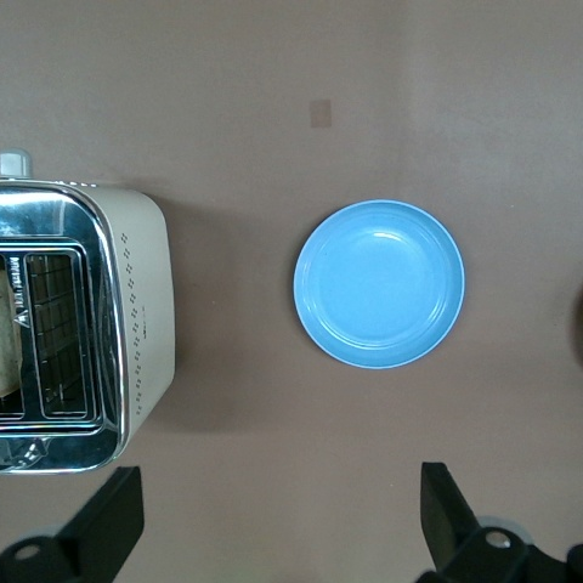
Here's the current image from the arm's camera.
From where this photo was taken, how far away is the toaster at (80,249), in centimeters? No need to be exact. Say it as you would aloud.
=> Thirty-seven centimetres
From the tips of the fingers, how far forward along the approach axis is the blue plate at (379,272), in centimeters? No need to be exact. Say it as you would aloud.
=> Forty centimetres
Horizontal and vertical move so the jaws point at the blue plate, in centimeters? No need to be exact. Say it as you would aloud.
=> Nine centimetres to the right; six centimetres up
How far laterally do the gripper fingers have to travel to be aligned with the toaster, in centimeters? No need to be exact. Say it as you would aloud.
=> Seventeen centimetres to the left
